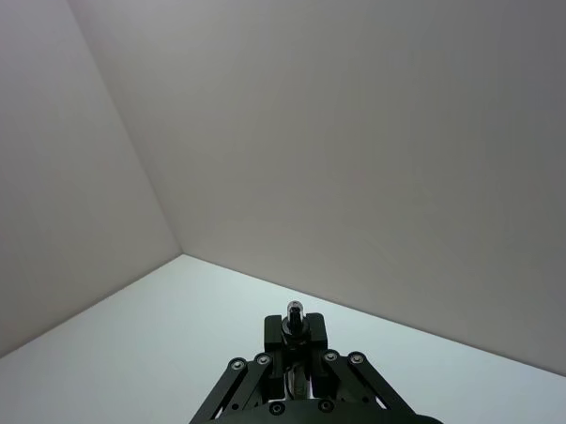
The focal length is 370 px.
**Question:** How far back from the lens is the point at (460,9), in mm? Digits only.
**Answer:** 264

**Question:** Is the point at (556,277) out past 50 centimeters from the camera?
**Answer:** nope

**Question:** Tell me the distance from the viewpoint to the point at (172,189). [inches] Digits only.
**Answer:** 30

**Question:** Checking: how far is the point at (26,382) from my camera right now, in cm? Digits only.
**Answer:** 60

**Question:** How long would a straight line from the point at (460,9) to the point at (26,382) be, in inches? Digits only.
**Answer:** 30

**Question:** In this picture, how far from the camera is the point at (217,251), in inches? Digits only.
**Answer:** 30

